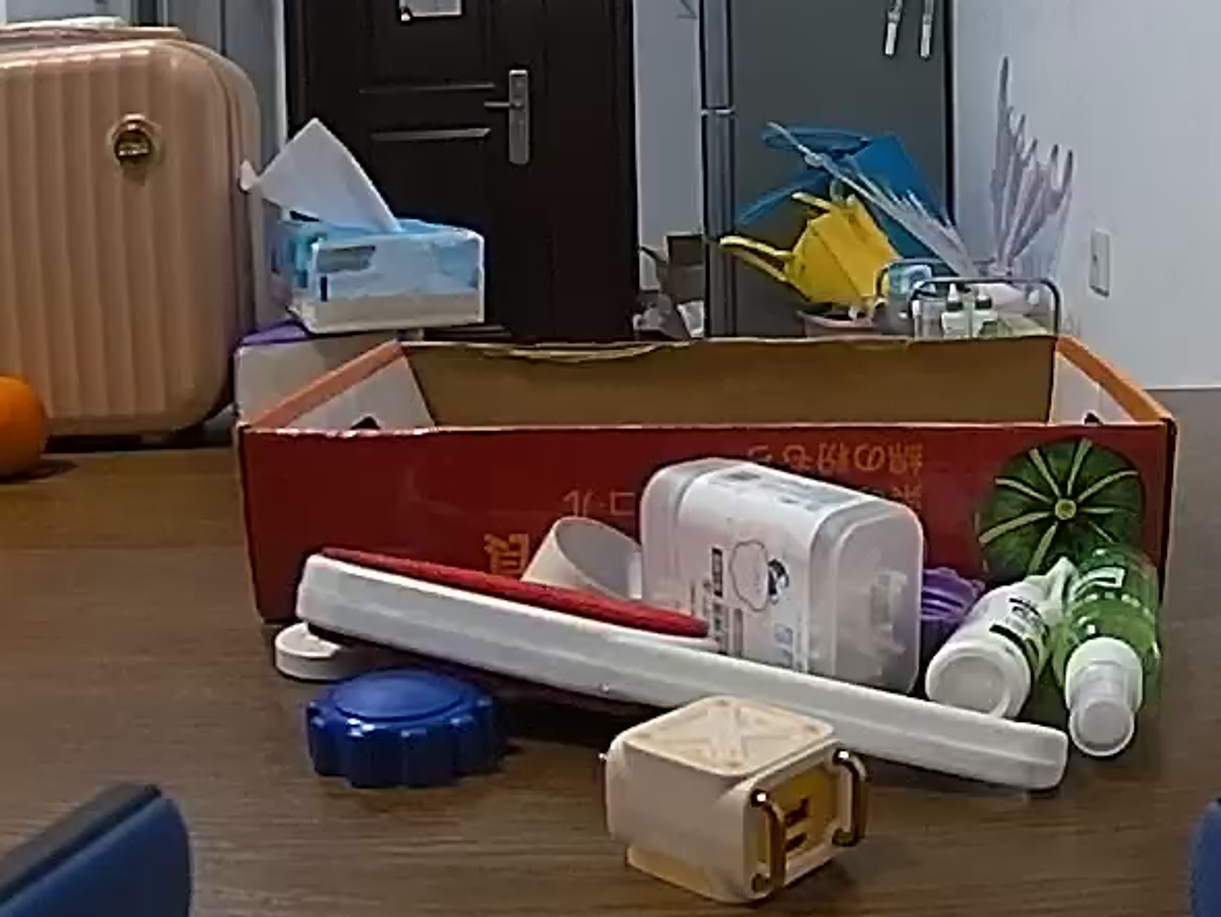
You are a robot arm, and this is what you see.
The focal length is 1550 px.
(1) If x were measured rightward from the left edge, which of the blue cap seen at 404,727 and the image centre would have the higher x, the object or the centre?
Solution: the centre
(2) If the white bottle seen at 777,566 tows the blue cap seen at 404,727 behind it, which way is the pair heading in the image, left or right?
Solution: right
